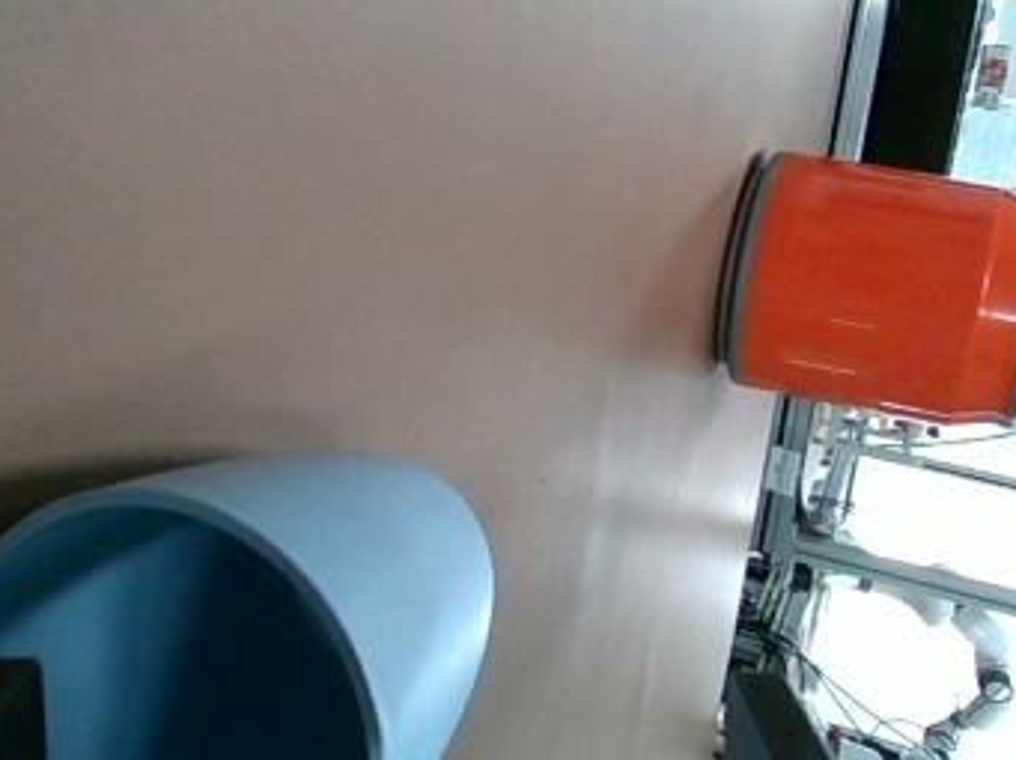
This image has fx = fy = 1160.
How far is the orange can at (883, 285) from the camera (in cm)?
79.4
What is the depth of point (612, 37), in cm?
46.6
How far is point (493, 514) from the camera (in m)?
0.436
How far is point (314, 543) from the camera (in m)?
0.170
